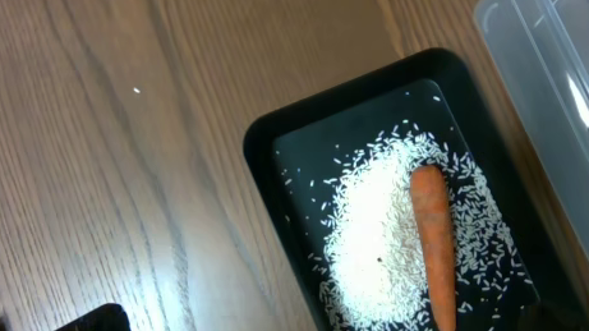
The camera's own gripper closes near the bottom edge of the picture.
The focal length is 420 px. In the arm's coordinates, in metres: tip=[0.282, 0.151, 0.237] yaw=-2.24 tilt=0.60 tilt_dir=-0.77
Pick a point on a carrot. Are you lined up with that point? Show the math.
Carrot: pixel (429, 192)
Where the gripper would land if it went straight down: (299, 262)
Gap right in the image ~ 0.101 m
Gap up in the image ~ 0.057 m
Image right, in the arm's axes = (cos(yaw), sin(yaw)) = (cos(-2.24), sin(-2.24)) = (-0.620, -0.784)
Image up, in the arm's axes = (-sin(yaw), cos(yaw)) = (0.784, -0.620)
Move = gap right * image right + gap up * image up = 0.101 * (-0.620, -0.784) + 0.057 * (0.784, -0.620) = (-0.018, -0.115) m
Target = tip + move = (0.282, 0.151) + (-0.018, -0.115) = (0.264, 0.036) m
Length of the move = sqrt((-0.018)**2 + (-0.115)**2) = 0.116 m
Lined up (within 0.02 m)? 0.116 >= 0.02, so no
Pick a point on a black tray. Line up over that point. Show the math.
Black tray: pixel (325, 125)
Where the gripper would land if it went straight down: (299, 262)
Gap right in the image ~ 0.019 m
Gap up in the image ~ 0.115 m
Image right, in the arm's axes = (cos(yaw), sin(yaw)) = (cos(-2.24), sin(-2.24)) = (-0.620, -0.784)
Image up, in the arm's axes = (-sin(yaw), cos(yaw)) = (0.784, -0.620)
Move = gap right * image right + gap up * image up = 0.019 * (-0.620, -0.784) + 0.115 * (0.784, -0.620) = (0.078, -0.086) m
Target = tip + move = (0.282, 0.151) + (0.078, -0.086) = (0.360, 0.065) m
Length of the move = sqrt(0.078**2 + (-0.086)**2) = 0.116 m
Already lined up (within 0.02 m)? 0.116 >= 0.02, so no
